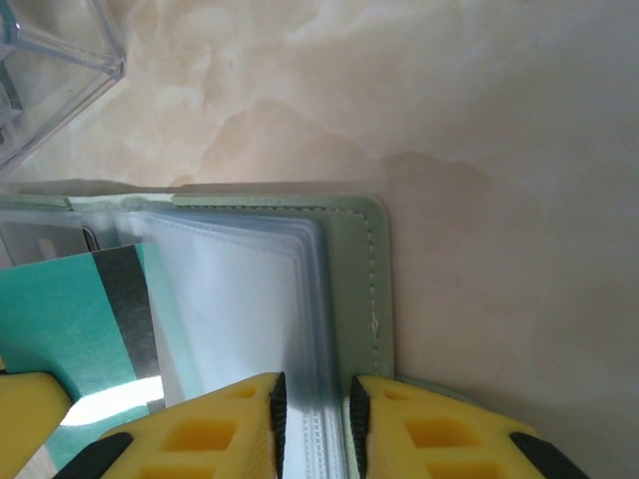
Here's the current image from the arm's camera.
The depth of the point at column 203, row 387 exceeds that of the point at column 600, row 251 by 6cm.
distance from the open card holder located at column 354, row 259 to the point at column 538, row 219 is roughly 3cm
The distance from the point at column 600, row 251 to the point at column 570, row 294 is 1cm.
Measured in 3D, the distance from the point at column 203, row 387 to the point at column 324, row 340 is 5cm.
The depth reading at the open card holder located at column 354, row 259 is 8cm.
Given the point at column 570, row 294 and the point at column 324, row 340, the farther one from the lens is the point at column 324, row 340.
